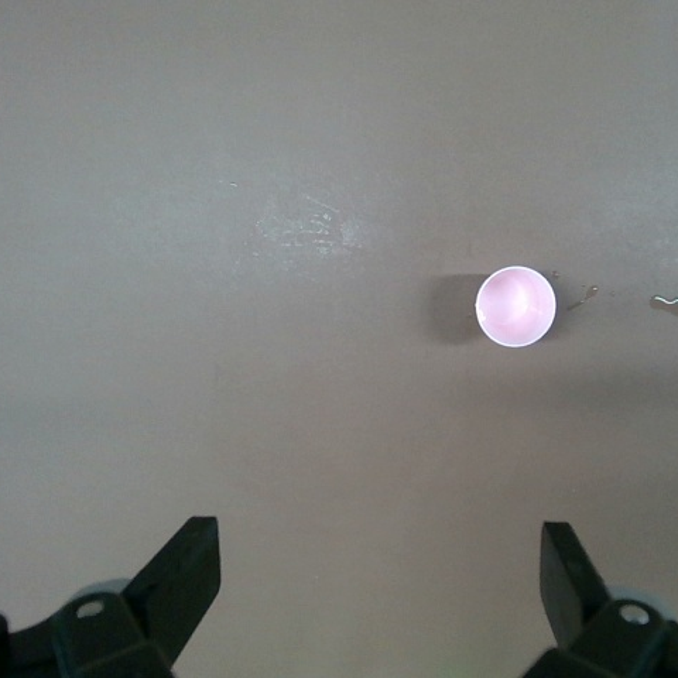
How far is the cup @ [517, 307] from me, looking through this camera? Measure in cm. Tell me briefly.
The distance from the camera to the cup @ [517, 307] is 58.6 centimeters.
The cup @ [517, 307]: how wide? Measure in cm. Tell me briefly.
The span of the cup @ [517, 307] from edge to edge is 8.3 centimeters.
